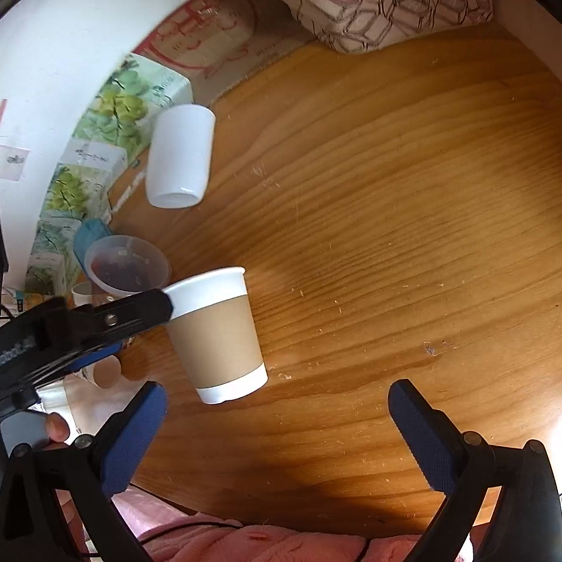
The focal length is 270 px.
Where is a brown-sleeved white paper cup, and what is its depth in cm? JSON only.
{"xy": [210, 328], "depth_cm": 16.0}
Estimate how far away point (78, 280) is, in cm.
42.8
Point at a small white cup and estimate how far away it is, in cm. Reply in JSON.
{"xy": [179, 157], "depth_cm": 18.5}
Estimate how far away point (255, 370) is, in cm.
17.4
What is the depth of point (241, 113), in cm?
20.6
